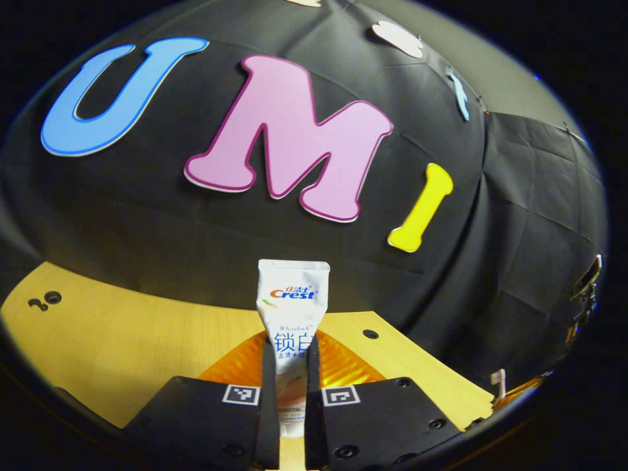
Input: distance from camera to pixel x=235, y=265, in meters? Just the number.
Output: 0.411
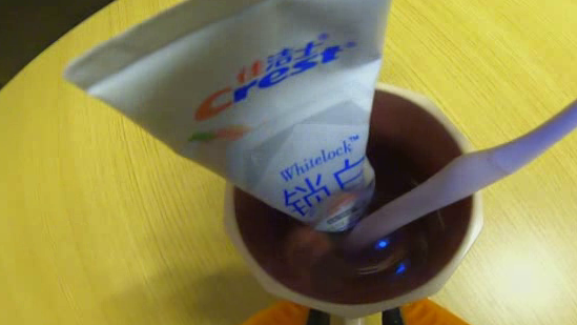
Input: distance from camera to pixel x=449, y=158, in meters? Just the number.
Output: 0.097
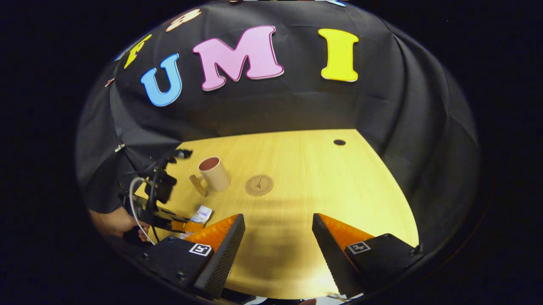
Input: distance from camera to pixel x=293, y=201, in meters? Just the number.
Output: 0.331
